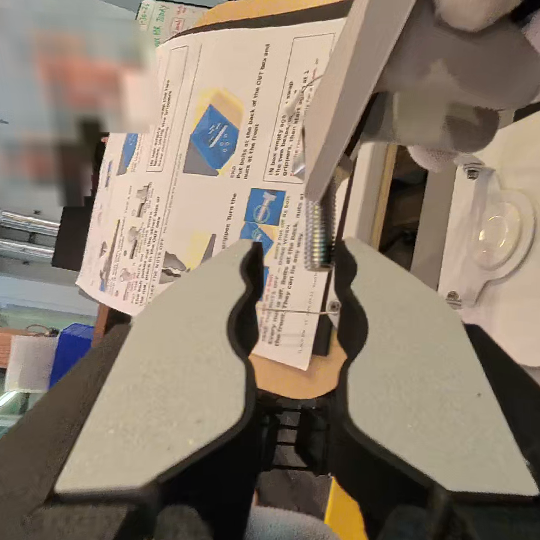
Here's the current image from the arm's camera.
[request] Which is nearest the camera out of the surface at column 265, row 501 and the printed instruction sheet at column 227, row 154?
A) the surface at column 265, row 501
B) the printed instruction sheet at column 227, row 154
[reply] B
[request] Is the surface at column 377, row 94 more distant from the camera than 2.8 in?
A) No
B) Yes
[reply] B
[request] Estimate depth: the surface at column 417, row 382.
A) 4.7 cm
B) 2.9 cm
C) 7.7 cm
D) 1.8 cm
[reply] C
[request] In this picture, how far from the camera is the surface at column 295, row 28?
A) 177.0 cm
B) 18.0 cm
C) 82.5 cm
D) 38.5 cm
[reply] D
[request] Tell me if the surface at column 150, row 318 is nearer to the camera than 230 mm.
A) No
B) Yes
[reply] B
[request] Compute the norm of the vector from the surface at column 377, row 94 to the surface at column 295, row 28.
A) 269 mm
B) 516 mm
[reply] A
